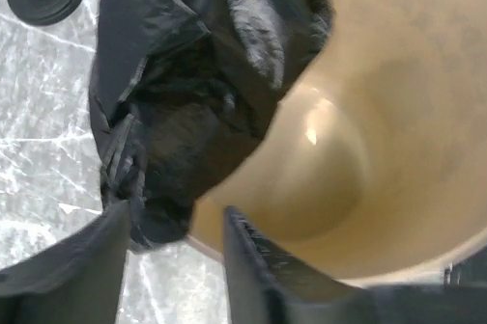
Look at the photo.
[request] which way does the trash bag at (214, 20) move in the image to get to the tan trash bin at (371, 179), up or down?
[reply] Down
[request] As the image shows it, is the trash bag at (214, 20) left or right of the tan trash bin at (371, 179)?
[reply] Left
[request] Is the trash bag at (214, 20) closer to the camera than the tan trash bin at (371, 179)? Answer closer if so, farther if not.
[reply] Closer
